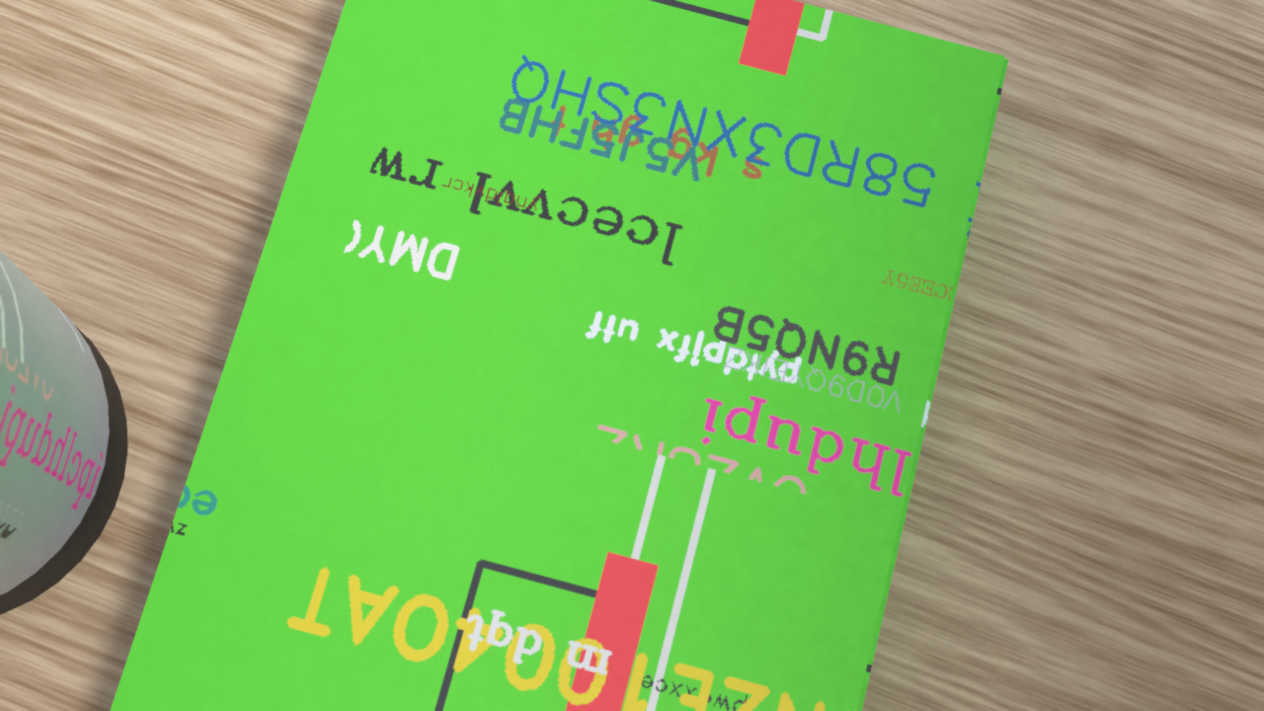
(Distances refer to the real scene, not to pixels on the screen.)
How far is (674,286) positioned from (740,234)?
0.052 ft

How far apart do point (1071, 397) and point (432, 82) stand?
136mm

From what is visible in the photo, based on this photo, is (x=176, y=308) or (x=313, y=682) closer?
(x=313, y=682)

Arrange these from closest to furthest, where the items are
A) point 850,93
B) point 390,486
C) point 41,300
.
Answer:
point 41,300, point 390,486, point 850,93

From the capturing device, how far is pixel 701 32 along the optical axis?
1.089ft

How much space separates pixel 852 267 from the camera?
322 mm

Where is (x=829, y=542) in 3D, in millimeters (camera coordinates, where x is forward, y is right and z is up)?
(309, 35, -33)

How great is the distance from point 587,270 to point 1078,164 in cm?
10.4

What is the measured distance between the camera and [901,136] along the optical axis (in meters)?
0.329

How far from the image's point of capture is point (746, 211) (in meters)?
0.324

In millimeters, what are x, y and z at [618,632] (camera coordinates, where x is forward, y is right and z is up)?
(304, -2, -48)

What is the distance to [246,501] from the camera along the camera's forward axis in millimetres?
307

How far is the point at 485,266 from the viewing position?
0.319 metres

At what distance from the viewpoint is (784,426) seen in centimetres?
31.4

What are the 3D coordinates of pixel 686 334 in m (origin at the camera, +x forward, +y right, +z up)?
(0.317, 0.010, 0.004)

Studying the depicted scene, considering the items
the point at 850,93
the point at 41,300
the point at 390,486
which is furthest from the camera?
the point at 850,93

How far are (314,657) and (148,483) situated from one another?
0.170ft

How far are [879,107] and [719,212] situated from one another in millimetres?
37

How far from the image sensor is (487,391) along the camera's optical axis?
313 millimetres

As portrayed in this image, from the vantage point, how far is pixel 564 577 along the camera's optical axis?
306 millimetres

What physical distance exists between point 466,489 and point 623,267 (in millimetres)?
50
